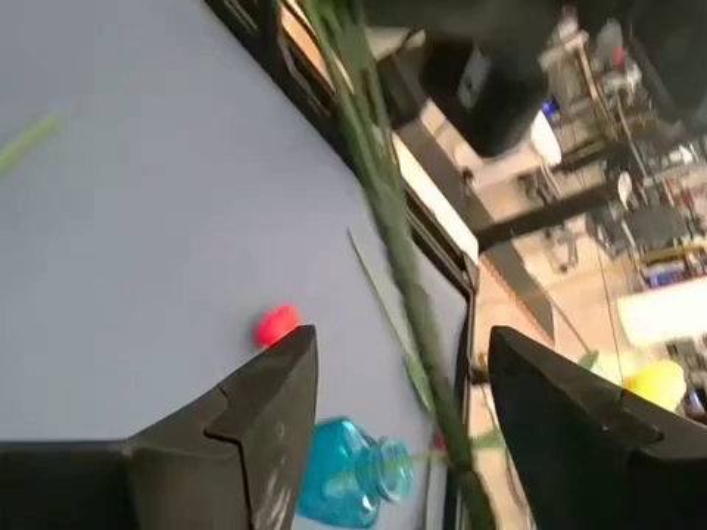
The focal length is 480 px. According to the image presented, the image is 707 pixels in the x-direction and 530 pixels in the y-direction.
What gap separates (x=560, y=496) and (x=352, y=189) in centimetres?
62.4

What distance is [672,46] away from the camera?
6.31 inches

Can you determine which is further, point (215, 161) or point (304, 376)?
point (215, 161)

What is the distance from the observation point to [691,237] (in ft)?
12.42

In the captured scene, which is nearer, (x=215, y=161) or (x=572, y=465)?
(x=572, y=465)

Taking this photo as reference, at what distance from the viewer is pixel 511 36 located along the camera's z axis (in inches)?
5.76

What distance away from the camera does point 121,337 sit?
1.159 ft

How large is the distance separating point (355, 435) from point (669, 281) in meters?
4.43

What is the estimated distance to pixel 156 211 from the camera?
0.41m

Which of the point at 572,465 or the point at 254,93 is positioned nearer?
the point at 572,465

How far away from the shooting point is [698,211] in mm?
3737

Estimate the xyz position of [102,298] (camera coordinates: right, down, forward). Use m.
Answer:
(-0.185, 0.024, 0.352)

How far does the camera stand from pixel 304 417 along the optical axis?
89 millimetres

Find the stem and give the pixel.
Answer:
(383, 221)

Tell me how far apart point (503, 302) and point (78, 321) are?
10.326 feet

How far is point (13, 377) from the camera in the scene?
29.2 centimetres

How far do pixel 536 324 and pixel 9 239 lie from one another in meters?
3.70

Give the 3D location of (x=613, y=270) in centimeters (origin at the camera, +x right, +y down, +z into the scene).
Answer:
(229.9, 4.6, 415.6)
